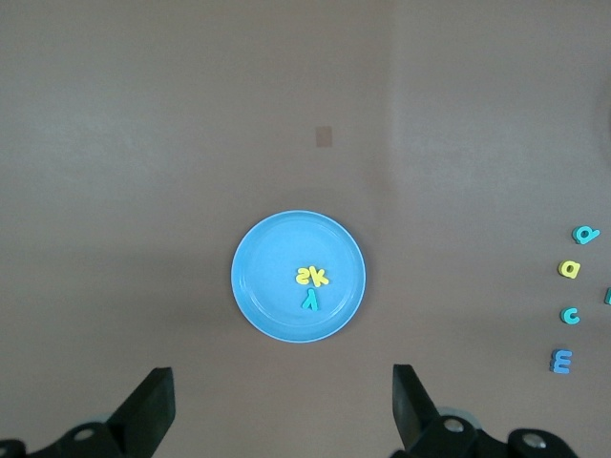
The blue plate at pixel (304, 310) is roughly 19.8 cm across.
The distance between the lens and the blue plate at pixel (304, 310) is 56.7 cm.
